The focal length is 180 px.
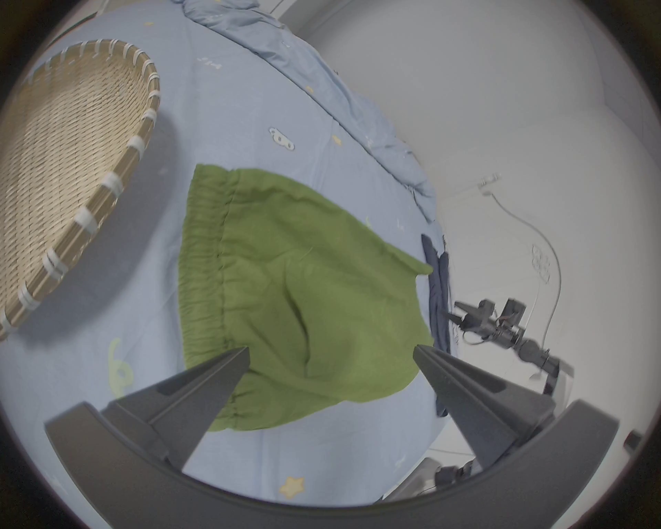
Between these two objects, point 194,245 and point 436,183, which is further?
point 436,183

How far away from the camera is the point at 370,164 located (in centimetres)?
49.5

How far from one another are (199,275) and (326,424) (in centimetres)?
22.5

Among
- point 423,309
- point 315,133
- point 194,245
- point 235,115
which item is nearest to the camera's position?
point 194,245

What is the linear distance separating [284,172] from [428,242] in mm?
628

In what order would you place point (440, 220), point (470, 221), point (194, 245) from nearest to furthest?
point (194, 245)
point (470, 221)
point (440, 220)

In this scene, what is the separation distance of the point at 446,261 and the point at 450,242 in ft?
1.35

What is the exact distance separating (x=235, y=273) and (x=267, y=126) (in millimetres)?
255

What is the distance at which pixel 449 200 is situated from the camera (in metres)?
1.16

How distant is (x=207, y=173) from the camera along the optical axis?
0.11 meters

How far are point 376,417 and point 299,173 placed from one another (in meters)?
0.43

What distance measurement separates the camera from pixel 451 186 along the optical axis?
118.0cm

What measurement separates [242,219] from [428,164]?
193.5 centimetres

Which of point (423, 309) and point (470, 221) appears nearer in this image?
point (423, 309)

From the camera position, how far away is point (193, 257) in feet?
0.35

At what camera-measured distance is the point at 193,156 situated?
14.4cm

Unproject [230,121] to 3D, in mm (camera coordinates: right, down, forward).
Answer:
(-140, -199, 184)

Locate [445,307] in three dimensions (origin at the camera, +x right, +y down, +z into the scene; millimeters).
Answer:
(497, 184, 673)

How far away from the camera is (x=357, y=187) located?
1.271 ft

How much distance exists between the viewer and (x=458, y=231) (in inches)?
40.54

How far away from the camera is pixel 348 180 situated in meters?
0.36

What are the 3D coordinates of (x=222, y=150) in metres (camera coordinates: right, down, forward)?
(-0.130, -0.138, 0.171)

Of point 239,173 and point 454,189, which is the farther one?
point 454,189
